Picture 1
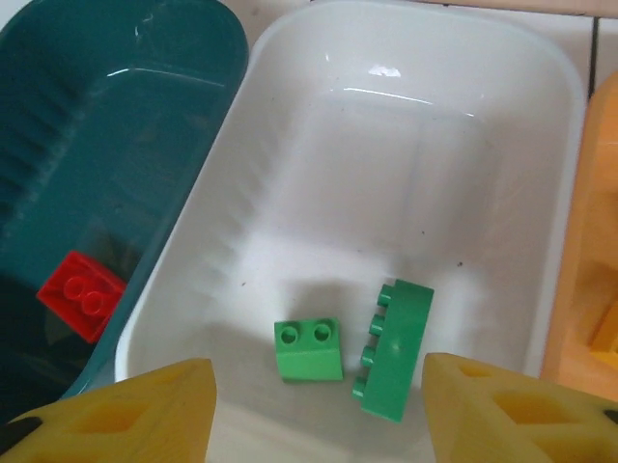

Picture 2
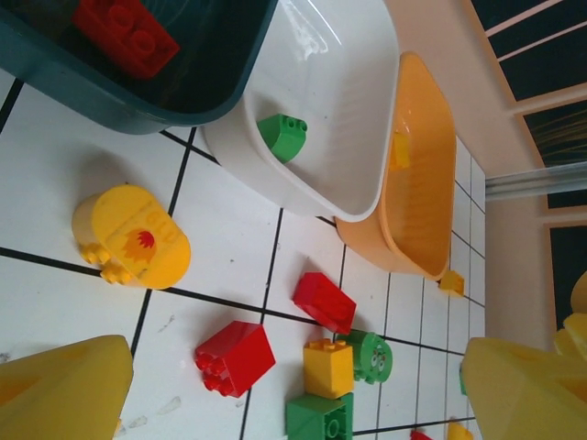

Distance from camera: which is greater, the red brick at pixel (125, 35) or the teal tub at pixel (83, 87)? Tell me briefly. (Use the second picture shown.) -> It would be the red brick.
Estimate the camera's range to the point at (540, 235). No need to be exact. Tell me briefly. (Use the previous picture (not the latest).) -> I'd say 16 centimeters.
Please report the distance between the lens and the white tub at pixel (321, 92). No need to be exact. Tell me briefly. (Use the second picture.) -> Around 38 centimeters.
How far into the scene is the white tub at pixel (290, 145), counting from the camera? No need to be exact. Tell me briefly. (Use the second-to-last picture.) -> It's roughly 25 centimeters from the lens.
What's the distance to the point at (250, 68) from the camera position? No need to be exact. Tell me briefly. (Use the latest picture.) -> 21 centimeters.
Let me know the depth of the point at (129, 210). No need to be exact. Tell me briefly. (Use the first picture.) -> About 25 centimeters.
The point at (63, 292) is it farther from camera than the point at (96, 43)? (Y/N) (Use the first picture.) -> N
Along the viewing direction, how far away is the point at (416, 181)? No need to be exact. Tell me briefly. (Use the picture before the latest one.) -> It's about 23 centimeters away.
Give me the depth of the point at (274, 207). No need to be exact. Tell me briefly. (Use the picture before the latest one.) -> Estimated at 24 centimeters.
